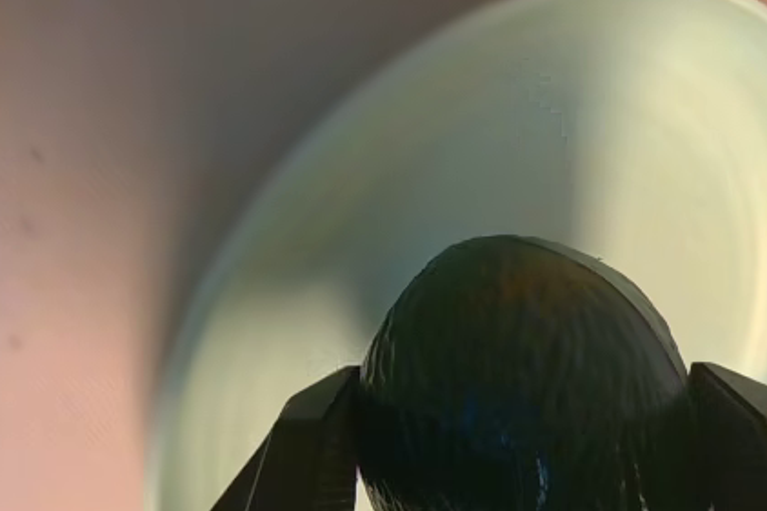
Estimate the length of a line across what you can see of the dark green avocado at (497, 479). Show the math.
Real span ≈ 5.0 cm
Edge pixels: (371, 501), (693, 445)
Span in the image = √((693 − 371)² + (501 − 445)²) = 327 px
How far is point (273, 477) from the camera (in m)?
0.092
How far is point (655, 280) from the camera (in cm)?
18.2
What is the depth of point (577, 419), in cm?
9.8
